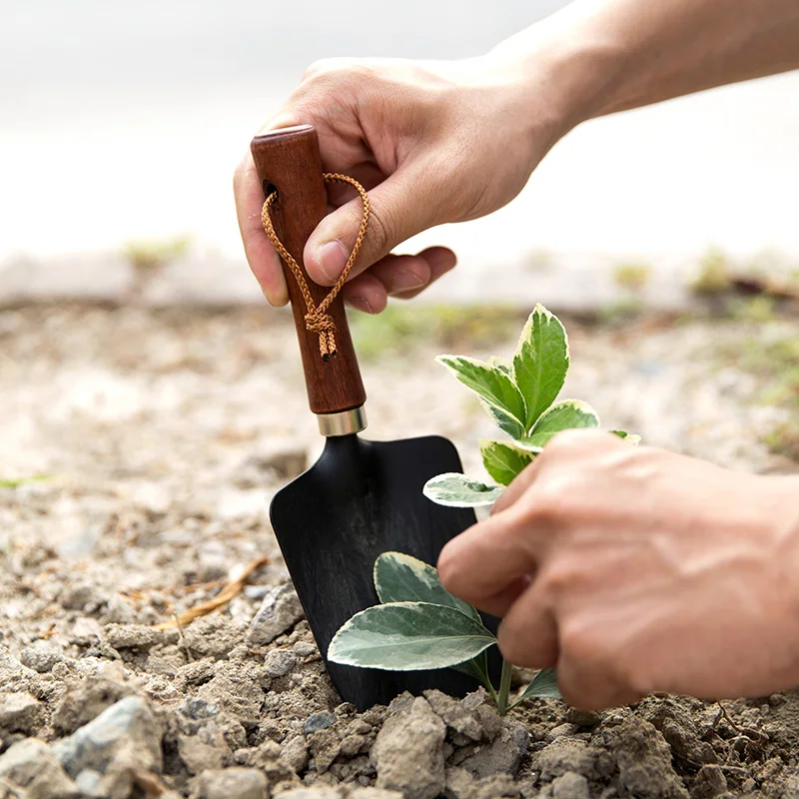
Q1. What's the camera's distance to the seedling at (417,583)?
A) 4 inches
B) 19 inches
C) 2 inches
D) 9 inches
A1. B

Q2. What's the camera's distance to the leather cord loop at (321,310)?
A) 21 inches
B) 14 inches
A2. A

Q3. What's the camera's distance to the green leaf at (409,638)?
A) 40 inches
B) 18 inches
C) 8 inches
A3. B

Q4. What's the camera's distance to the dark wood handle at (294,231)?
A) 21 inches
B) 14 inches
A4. A

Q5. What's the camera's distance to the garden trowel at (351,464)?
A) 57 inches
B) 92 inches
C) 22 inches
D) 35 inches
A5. C

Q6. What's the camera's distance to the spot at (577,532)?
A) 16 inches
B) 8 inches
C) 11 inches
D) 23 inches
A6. A

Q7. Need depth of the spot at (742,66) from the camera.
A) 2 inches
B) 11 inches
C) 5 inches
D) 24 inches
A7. D

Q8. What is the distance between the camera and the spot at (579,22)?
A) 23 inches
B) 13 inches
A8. A

